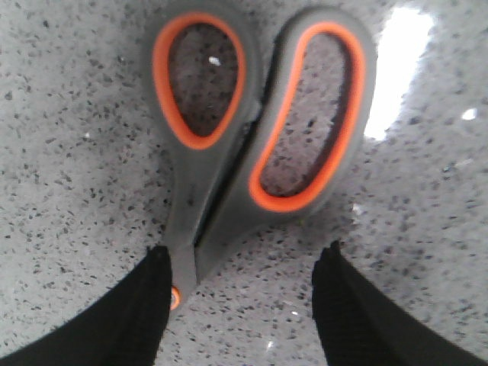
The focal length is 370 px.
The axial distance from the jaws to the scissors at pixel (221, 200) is 26 mm.
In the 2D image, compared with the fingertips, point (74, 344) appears lower.
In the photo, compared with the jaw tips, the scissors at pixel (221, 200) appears higher.
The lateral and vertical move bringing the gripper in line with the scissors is 8 mm to the left and 13 mm up.
